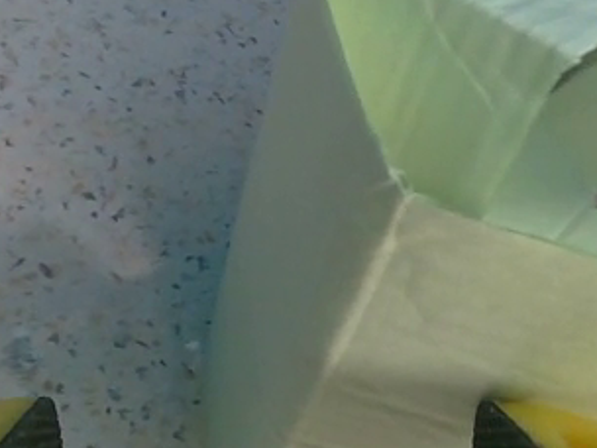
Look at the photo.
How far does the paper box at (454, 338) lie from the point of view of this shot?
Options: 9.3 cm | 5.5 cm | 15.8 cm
9.3 cm
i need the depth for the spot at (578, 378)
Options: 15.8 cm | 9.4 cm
9.4 cm
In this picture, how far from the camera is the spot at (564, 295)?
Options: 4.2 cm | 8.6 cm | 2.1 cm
8.6 cm
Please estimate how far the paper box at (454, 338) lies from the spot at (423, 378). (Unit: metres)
0.009 m
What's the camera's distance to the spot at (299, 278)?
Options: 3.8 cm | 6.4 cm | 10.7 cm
10.7 cm
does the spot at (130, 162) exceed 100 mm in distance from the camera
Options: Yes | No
Yes
